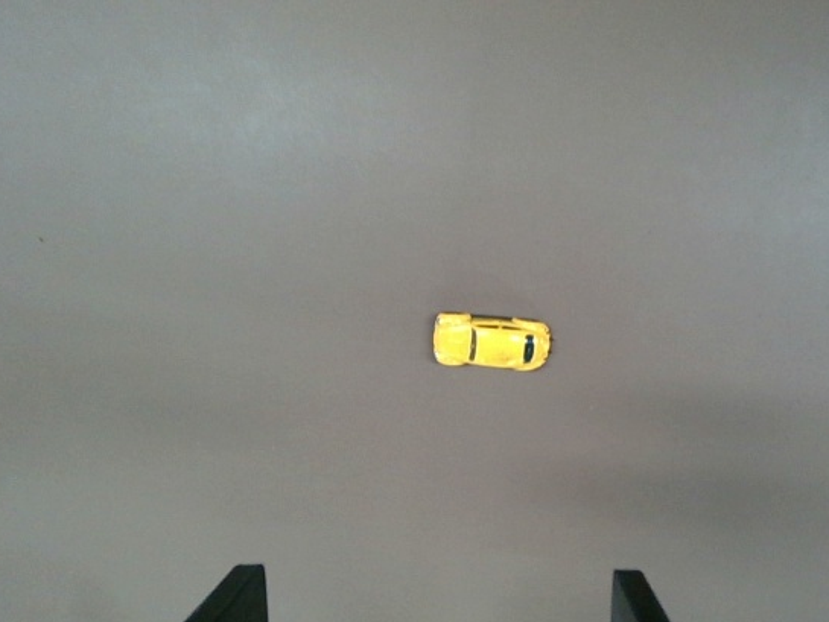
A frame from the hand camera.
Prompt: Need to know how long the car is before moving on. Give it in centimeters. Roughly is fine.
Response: about 11 centimeters

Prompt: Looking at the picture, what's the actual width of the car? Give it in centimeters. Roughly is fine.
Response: about 5 centimeters

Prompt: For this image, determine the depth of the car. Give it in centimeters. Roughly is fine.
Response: about 52 centimeters

